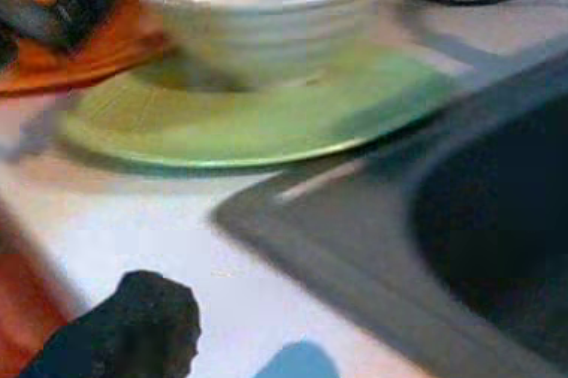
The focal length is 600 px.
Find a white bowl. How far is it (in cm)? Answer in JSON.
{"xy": [268, 6], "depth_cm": 32.2}
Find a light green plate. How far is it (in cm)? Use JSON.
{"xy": [265, 114], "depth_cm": 35.5}
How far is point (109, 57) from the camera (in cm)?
44.9
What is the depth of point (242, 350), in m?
0.21
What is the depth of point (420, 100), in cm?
34.2
